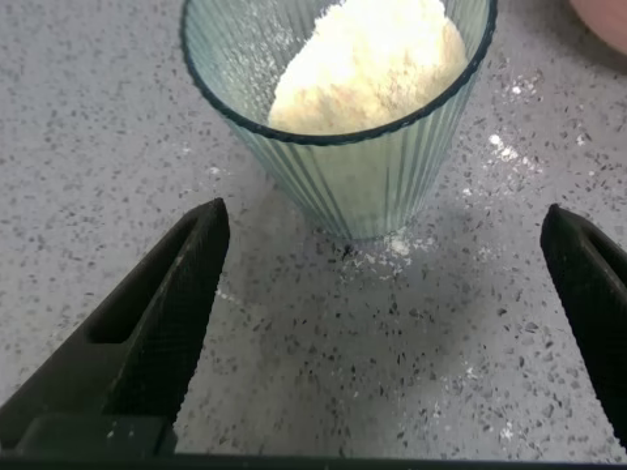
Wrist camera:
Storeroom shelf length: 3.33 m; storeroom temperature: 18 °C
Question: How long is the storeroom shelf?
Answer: The storeroom shelf is 3.33 m long.

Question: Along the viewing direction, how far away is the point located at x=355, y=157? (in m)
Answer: approximately 0.10 m

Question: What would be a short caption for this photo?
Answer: Gripper facing a cup of pale powder

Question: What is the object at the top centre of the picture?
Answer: It is a ribbed, see-through cup with a pale powdery substance in it.

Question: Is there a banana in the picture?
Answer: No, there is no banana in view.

